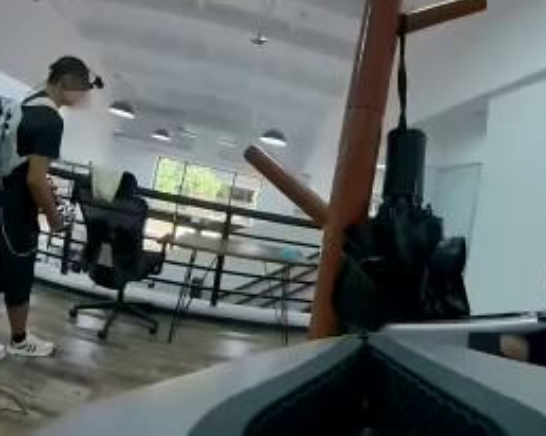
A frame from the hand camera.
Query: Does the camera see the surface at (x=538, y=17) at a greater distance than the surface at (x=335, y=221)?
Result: yep
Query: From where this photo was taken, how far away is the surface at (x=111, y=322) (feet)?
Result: 7.3 feet
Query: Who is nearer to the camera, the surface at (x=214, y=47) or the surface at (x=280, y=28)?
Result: the surface at (x=280, y=28)
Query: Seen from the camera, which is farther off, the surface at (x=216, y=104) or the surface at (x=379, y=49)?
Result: the surface at (x=216, y=104)
